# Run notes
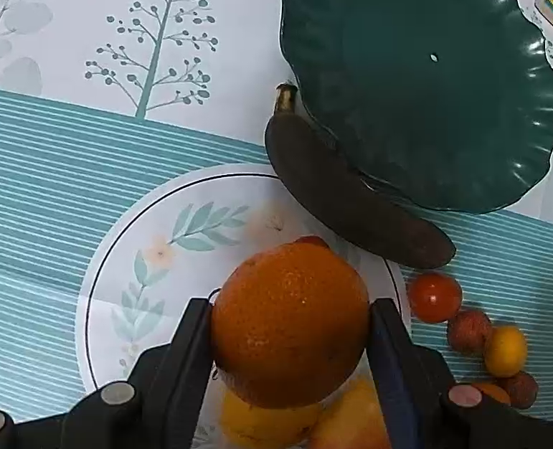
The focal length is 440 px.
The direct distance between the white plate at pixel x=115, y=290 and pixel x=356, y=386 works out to 14.3cm.
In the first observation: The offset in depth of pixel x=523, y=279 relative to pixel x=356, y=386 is 9.2cm.
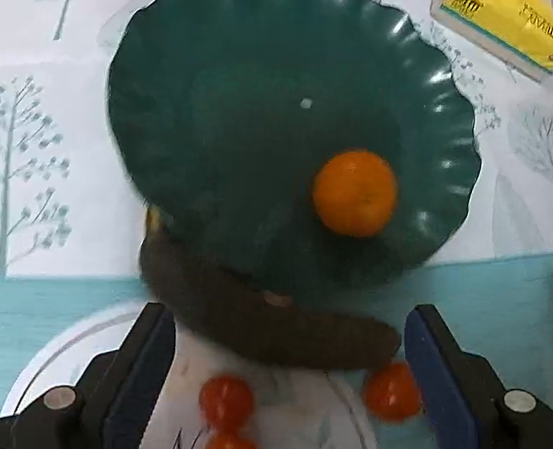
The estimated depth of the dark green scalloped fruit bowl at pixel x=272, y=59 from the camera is 28.5cm.
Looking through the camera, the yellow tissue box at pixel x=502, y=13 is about 32.5cm away.
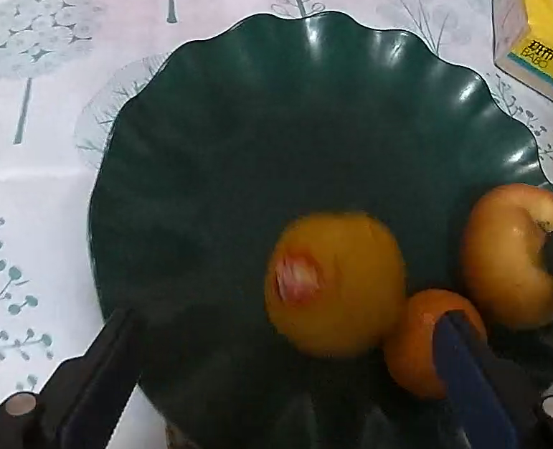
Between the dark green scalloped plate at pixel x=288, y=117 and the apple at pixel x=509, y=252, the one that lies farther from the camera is the dark green scalloped plate.
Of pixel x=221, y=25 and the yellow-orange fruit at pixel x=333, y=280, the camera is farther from pixel x=221, y=25.
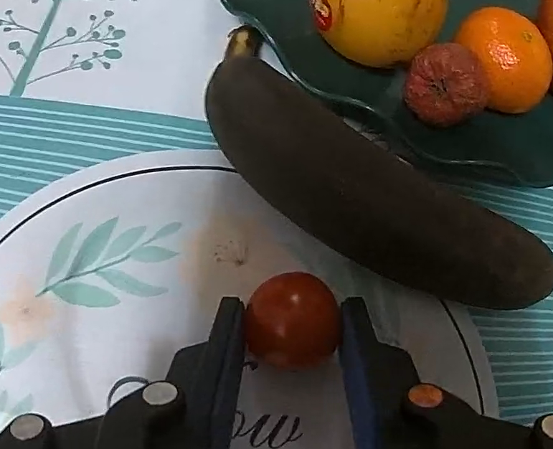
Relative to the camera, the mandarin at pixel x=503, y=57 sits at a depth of 14.6cm.
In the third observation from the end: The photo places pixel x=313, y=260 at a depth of 23.3cm.
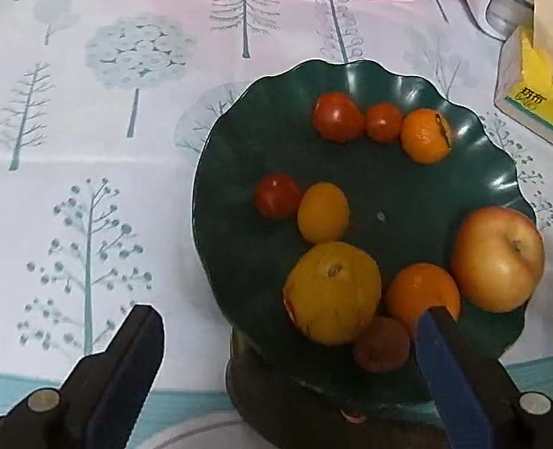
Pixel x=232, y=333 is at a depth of 24.1cm.
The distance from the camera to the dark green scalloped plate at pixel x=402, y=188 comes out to 30.3cm.
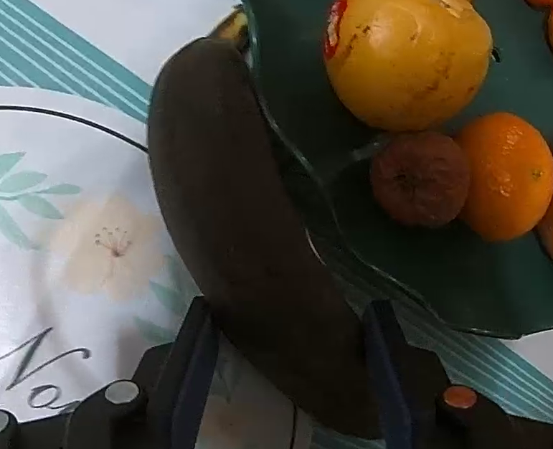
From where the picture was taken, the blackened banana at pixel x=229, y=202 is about 10.8cm away.
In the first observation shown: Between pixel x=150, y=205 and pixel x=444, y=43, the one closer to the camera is pixel x=150, y=205.
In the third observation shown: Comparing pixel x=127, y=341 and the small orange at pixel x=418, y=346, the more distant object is the small orange at pixel x=418, y=346.
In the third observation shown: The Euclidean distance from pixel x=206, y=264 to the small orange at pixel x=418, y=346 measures 9.2cm.
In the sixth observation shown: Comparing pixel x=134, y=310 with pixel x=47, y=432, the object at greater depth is pixel x=134, y=310.
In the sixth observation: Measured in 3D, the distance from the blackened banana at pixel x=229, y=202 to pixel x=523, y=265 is 13.5cm.
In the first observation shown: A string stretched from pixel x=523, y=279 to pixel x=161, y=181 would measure 27.1cm.
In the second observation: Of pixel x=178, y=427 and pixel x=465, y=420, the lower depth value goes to pixel x=465, y=420.
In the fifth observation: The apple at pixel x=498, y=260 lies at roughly 23.2cm from the camera.
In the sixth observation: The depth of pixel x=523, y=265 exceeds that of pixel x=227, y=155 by 6.1cm.
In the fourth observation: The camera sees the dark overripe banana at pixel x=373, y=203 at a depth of 12.3cm.
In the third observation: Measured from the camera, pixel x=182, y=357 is 15.6cm away.
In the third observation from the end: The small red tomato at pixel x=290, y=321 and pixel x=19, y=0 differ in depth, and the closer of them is the small red tomato at pixel x=290, y=321.
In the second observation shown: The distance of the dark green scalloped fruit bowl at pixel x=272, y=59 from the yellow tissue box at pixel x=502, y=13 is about 22.2cm.
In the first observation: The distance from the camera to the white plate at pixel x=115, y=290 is 24.0cm.
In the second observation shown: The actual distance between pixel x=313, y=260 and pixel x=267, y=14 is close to 18.2cm.
